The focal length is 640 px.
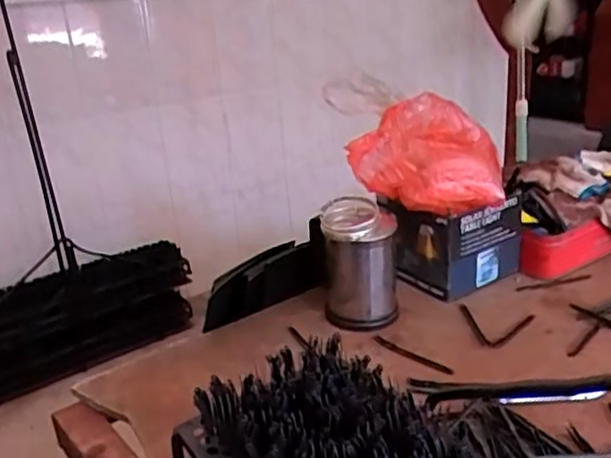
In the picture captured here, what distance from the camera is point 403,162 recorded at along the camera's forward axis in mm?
747

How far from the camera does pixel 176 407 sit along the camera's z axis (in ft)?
1.964

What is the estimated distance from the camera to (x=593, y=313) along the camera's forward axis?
2.343 feet

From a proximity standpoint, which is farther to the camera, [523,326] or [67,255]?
[67,255]

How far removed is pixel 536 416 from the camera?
21.93 inches

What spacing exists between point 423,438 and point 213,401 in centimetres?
14.3

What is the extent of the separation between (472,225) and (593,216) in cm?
17.3

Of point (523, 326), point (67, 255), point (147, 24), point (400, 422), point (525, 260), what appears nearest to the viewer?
point (400, 422)

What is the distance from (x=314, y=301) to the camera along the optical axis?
0.781 metres

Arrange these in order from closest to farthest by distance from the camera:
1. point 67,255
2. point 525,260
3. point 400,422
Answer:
point 400,422
point 525,260
point 67,255

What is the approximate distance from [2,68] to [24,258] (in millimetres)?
464

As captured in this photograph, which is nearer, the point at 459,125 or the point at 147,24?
the point at 459,125

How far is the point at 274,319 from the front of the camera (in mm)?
744

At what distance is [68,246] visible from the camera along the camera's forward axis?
1509 millimetres

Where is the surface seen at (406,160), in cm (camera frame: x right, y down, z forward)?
(11.9, -8.0, 75.6)

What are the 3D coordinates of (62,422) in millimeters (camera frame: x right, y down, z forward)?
(-225, 178, 595)

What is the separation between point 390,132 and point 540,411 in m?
0.336

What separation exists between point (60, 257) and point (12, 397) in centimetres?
34.2

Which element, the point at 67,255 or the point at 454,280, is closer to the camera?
the point at 454,280

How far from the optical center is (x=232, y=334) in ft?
2.335

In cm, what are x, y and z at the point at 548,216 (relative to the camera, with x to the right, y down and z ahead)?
(31.2, -1.7, 83.0)

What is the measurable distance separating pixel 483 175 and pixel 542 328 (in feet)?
0.603

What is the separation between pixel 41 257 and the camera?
1480 mm
